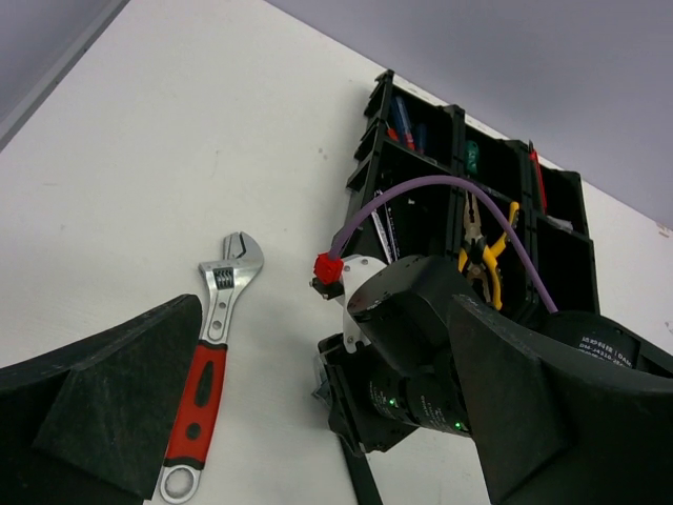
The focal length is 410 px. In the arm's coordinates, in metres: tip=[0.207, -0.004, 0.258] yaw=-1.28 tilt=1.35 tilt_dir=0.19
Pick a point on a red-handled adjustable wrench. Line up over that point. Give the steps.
Red-handled adjustable wrench: at (205, 379)
Where the gripper would land: (219, 394)
Gap right in the image ≈ -0.014 m
Gap up in the image ≈ 0.012 m
Image right, in the arm's axes = (cos(yaw), sin(yaw)) = (cos(-1.28), sin(-1.28)) = (0.287, -0.958)
Image up, in the arm's axes = (-sin(yaw), cos(yaw)) = (0.958, 0.287)
Move = gap right × image right + gap up × image up = -0.014 × (0.287, -0.958) + 0.012 × (0.958, 0.287) = (0.007, 0.017) m
New position = tip + move = (0.207, -0.004) + (0.007, 0.017) = (0.214, 0.013) m
Distance to move = √(0.007² + 0.017²) = 0.018 m
Lined up before the move (within 0.02 m)? 0.018 < 0.02, so yes
